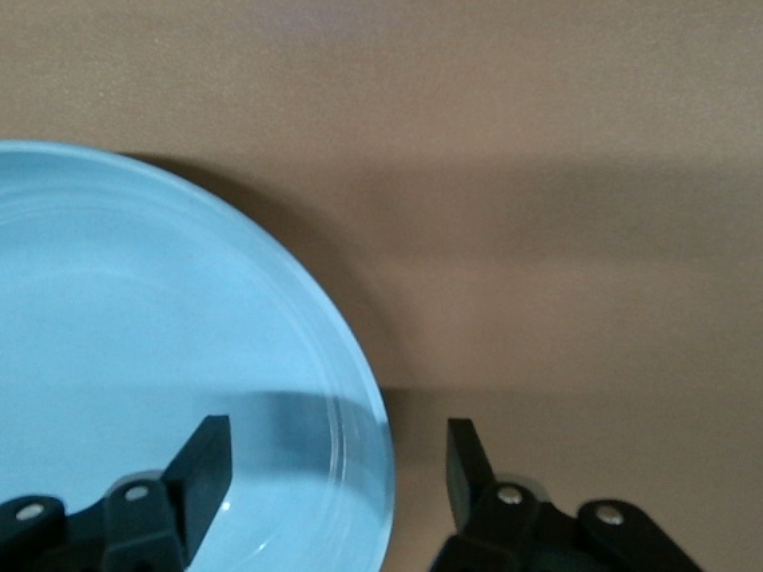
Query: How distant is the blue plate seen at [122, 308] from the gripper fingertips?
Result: roughly 0.081 m
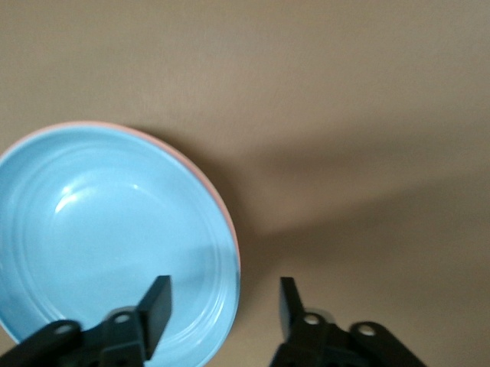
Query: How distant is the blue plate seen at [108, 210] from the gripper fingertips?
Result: roughly 0.123 m
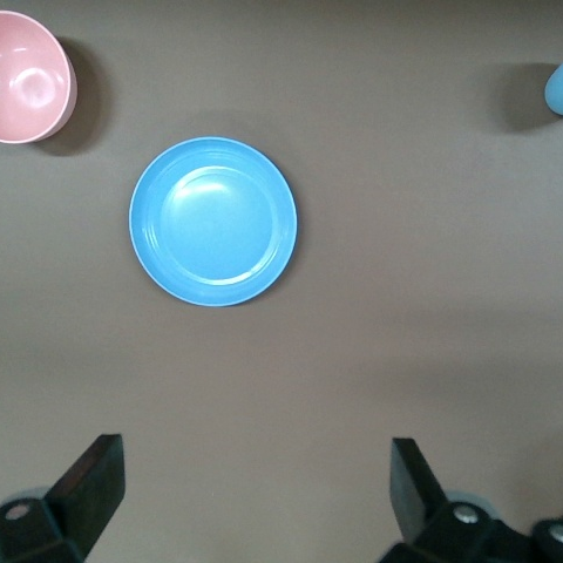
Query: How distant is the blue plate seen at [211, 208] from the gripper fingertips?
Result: roughly 0.424 m
